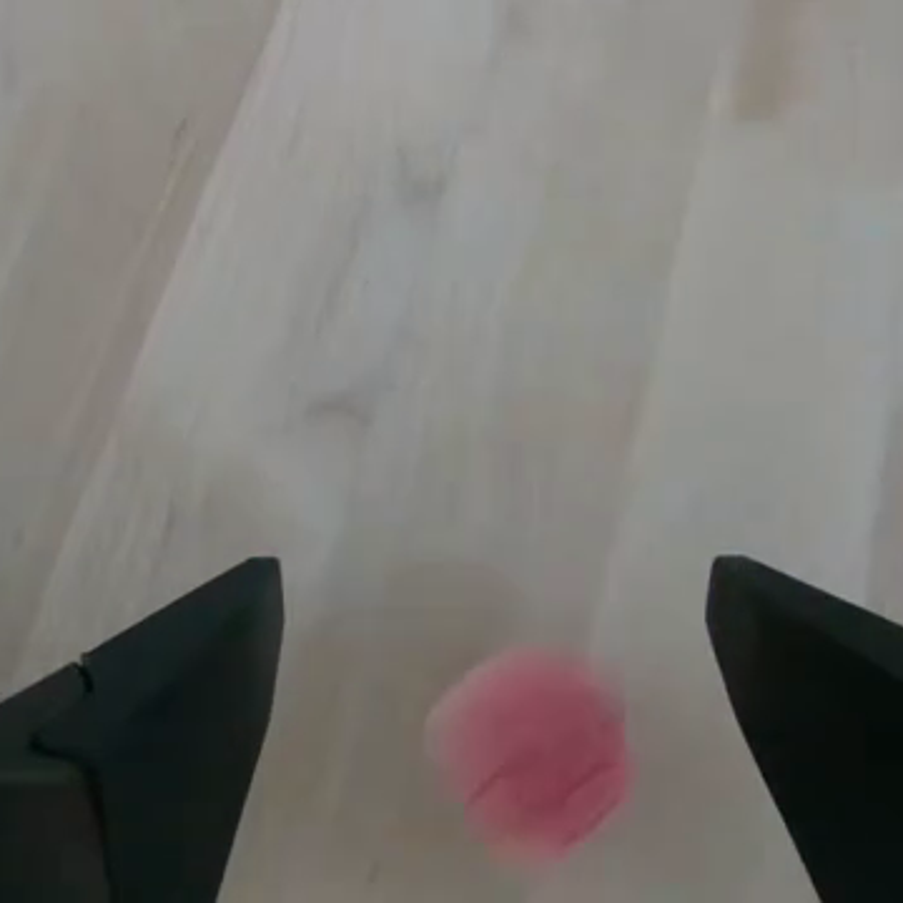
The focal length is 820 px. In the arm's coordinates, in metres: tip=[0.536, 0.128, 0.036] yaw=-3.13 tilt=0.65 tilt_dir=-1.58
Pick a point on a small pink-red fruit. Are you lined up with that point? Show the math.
Small pink-red fruit: at (530, 751)
Going straight down, the gripper lands at: (486, 626)
Gap right in the image ≈ 0.005 m
Gap up in the image ≈ -0.020 m
Image right, in the arm's axes = (cos(yaw), sin(yaw)) = (cos(-3.13), sin(-3.13)) = (-1.000, -0.012)
Image up, in the arm's axes = (-sin(yaw), cos(yaw)) = (0.012, -1.000)
Move = gap right * image right + gap up * image up = 0.005 * (-1.000, -0.012) + (-0.020) * (0.012, -1.000) = (-0.005, 0.020) m
Goal = tip + move = (0.536, 0.128) + (-0.005, 0.020) = (0.531, 0.148) m
Length of the move = sqrt((-0.005)^2 + 0.020^2) = 0.021 m
Lined up (within 0.02 m)? 0.021 >= 0.02, so no
